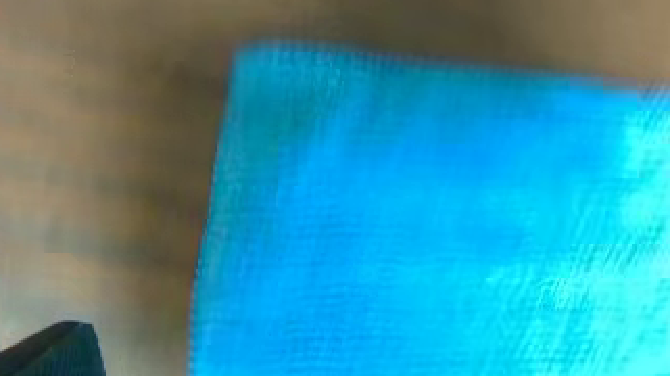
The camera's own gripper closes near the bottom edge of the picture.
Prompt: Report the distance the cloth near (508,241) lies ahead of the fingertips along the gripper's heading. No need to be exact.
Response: I'd say 4 inches.

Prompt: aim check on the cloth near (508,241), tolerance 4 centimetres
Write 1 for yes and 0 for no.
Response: 0

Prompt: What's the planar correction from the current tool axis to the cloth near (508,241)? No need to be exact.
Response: Move 1 inch to the right and 2 inches down.

